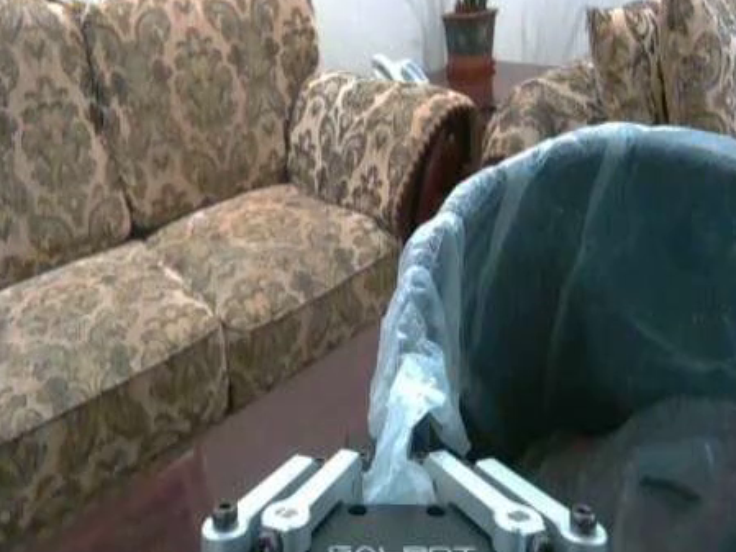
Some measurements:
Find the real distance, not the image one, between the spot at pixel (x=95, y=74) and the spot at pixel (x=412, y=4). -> 1.57 m
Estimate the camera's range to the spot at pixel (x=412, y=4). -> 2.60 m from the camera.
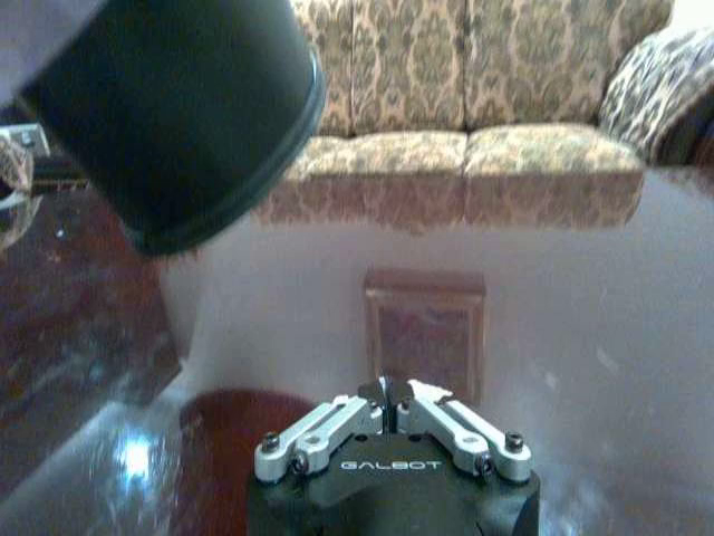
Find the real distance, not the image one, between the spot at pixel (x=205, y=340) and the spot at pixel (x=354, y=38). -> 1.64 m
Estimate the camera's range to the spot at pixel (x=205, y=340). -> 0.42 m from the camera.
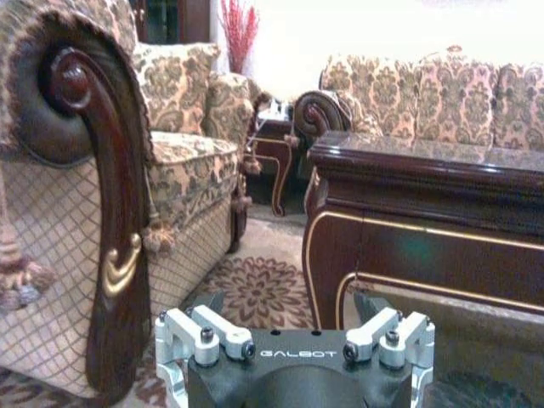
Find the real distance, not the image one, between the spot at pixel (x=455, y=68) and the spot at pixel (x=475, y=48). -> 0.41 m
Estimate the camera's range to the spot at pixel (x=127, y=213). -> 0.65 m from the camera.
